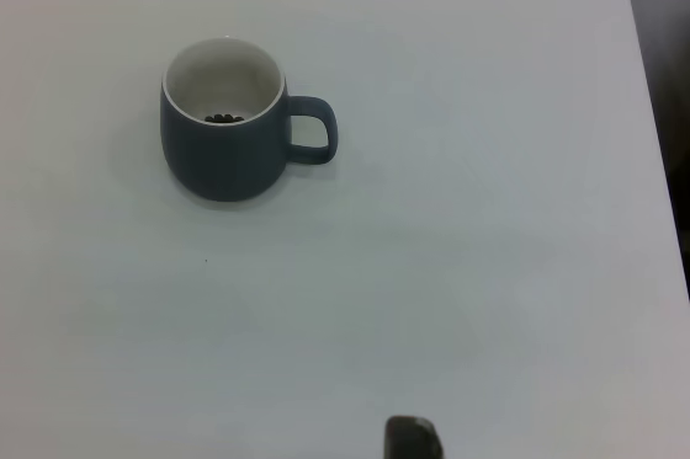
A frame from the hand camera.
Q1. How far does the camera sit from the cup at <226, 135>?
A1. 49.9cm.

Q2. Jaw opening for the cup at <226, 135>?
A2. 10.3cm.

